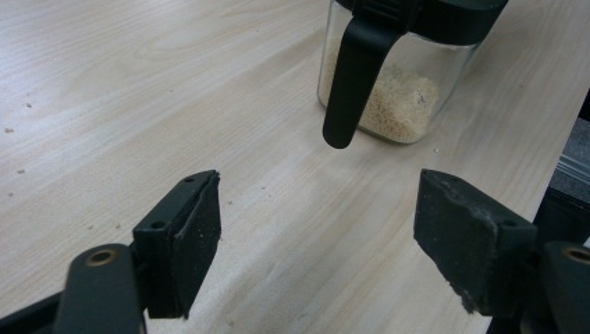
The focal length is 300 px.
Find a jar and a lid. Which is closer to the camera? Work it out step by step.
Jar: at (386, 95), depth ≈ 15.3 cm
Lid: at (454, 22), depth ≈ 11.5 cm
Depths: 11.5 < 15.3
Answer: lid
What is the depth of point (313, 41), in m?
0.241
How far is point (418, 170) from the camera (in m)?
0.169
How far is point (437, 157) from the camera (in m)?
0.175
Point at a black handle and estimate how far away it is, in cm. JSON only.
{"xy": [384, 17], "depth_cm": 11.2}
